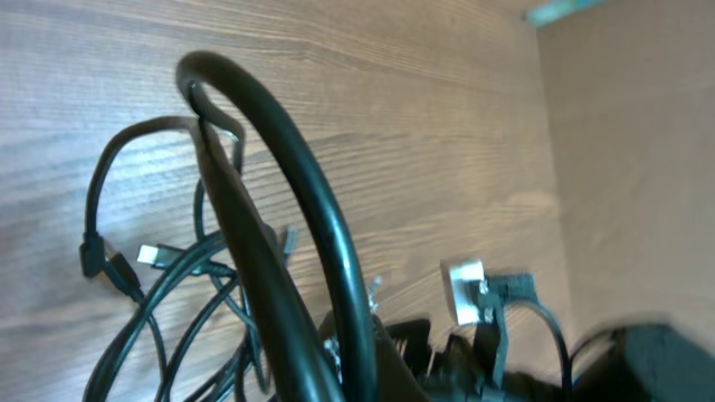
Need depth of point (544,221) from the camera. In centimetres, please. approx. 77.4 centimetres
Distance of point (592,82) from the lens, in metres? approx. 0.764 metres
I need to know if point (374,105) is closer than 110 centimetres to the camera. yes
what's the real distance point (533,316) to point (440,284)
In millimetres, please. approx. 305 millimetres
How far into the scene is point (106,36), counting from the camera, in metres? approx. 0.277 metres
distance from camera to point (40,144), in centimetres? approx. 24.6 centimetres
